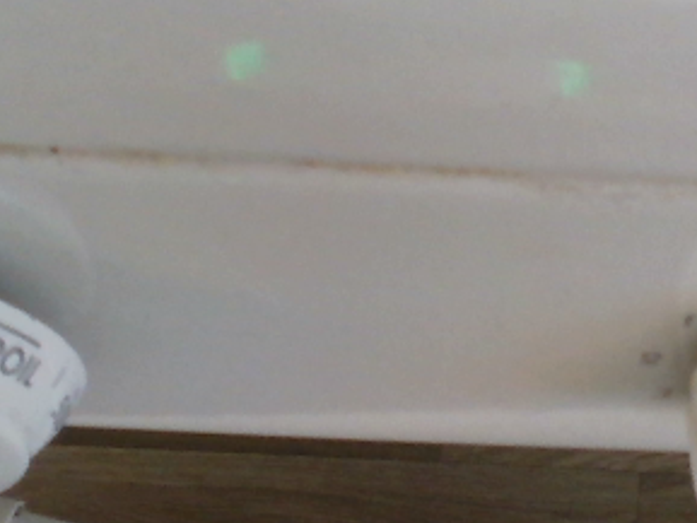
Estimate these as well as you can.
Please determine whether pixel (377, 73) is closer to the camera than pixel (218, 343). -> yes
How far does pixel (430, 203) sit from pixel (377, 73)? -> roughly 0.023 m
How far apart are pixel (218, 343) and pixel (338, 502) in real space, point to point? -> Around 0.890 m, point to point.
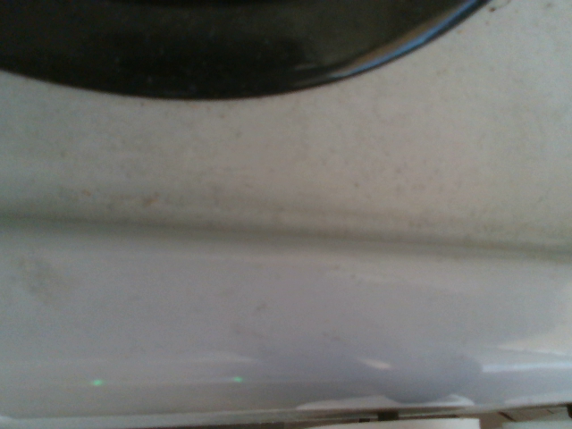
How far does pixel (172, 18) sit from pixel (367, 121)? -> roughly 0.037 m
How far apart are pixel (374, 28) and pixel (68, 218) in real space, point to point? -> Around 0.059 m, point to point.
